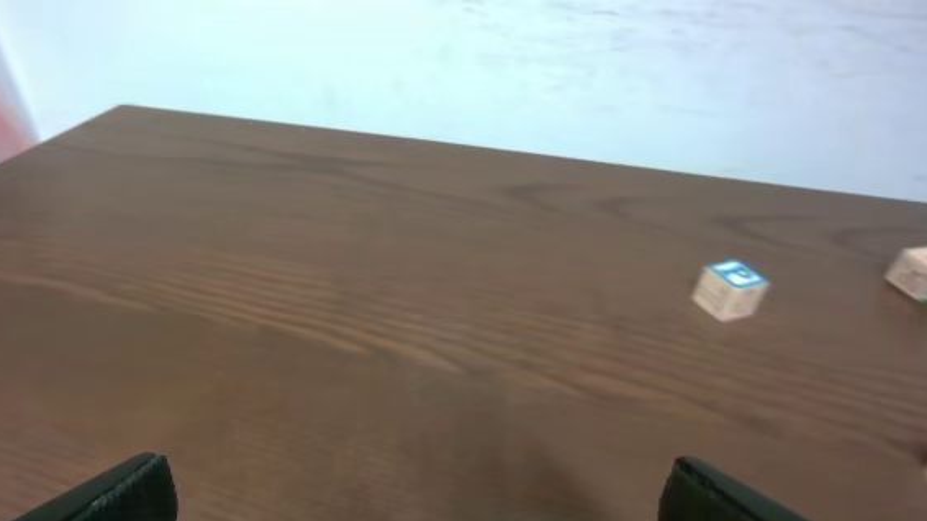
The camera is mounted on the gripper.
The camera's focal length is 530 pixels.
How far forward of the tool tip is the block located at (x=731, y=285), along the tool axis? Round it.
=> About 0.26 metres.
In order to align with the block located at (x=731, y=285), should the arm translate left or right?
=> Right.
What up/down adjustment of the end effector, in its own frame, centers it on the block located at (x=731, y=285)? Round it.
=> Down 0.08 metres.
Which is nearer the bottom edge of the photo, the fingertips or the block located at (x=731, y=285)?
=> The fingertips.
